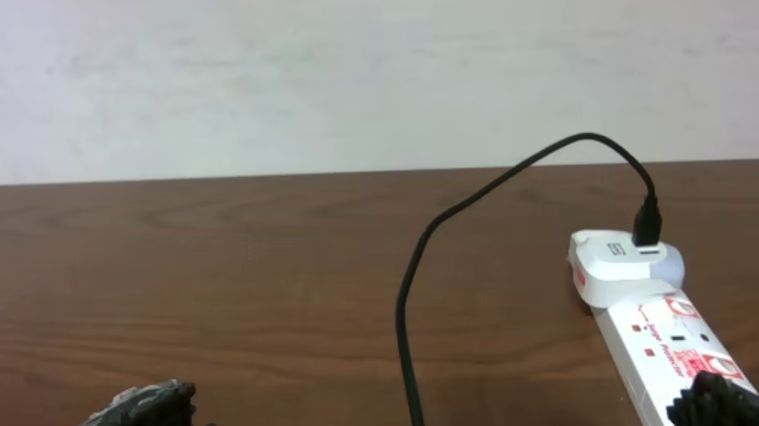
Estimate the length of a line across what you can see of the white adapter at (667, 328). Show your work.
Actual size ~ 6.3 cm
Edges: (612, 355), (698, 313)
Apparent size = sqrt((698 - 612)**2 + (355 - 313)**2) = 96 px
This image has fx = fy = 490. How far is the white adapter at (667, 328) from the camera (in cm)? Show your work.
Depth = focal length * actual size / apparent size = 490 * 6.3 / 96 = 32.2 cm
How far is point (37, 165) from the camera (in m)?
0.621
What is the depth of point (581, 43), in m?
0.537
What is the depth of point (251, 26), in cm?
53.4
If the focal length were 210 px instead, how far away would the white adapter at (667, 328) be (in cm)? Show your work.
Depth = focal length * actual size / apparent size = 210 * 6.3 / 96 = 13.8 cm
